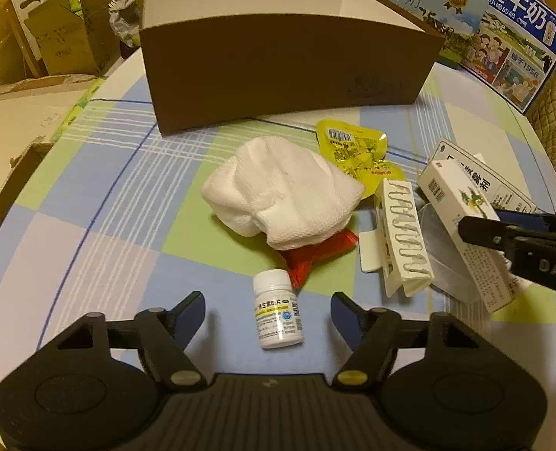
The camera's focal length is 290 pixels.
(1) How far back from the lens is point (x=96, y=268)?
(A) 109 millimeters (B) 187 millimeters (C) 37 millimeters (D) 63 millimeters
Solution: B
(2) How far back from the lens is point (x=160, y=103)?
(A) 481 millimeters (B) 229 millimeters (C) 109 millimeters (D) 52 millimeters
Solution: B
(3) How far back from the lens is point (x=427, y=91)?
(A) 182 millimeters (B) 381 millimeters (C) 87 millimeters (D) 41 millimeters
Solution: B
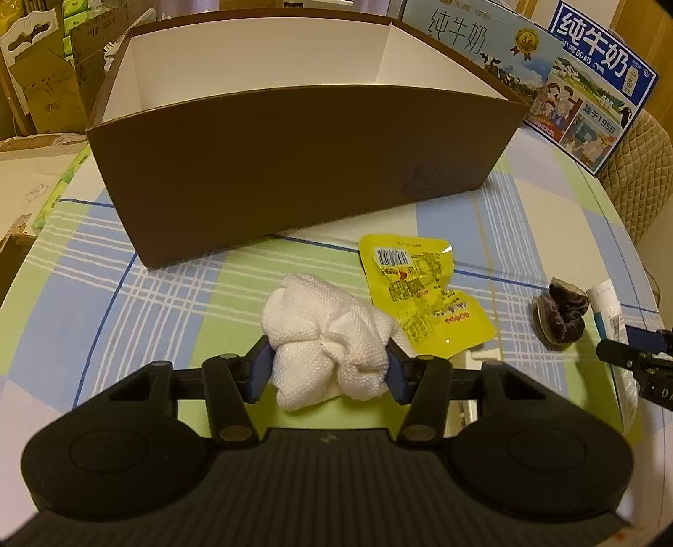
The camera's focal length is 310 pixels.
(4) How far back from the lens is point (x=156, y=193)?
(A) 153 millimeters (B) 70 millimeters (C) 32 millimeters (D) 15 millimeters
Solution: A
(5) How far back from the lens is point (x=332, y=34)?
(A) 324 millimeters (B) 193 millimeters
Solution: A
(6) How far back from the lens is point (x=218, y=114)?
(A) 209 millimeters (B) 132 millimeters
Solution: B
